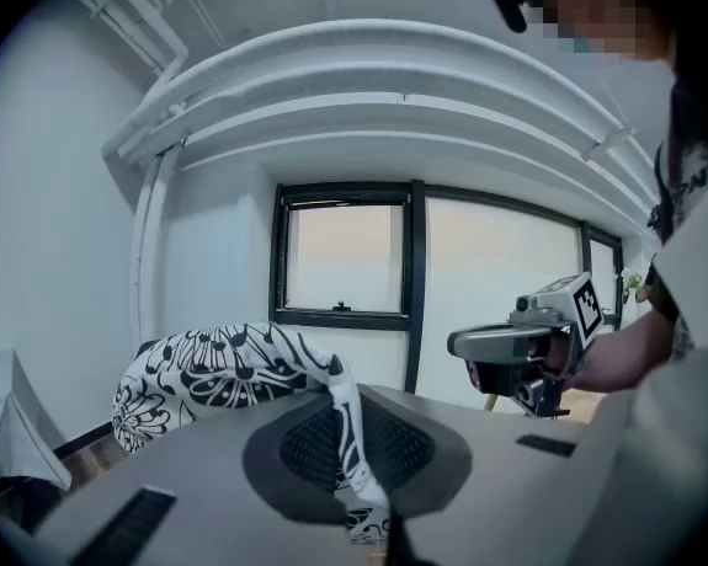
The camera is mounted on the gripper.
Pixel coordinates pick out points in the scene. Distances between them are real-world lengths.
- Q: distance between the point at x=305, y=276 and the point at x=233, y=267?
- Roughly 18.3 in in a straight line.
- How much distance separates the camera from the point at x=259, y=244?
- Roughly 38.8 in from the viewpoint.
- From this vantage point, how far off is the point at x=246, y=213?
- About 34.6 in.
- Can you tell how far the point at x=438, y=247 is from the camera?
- About 43.6 in from the camera.
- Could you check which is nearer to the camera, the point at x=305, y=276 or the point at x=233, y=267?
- That's the point at x=233, y=267.
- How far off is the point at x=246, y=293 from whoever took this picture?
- Roughly 34.7 in from the viewpoint.
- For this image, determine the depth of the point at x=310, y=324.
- I'd say 44.6 in.
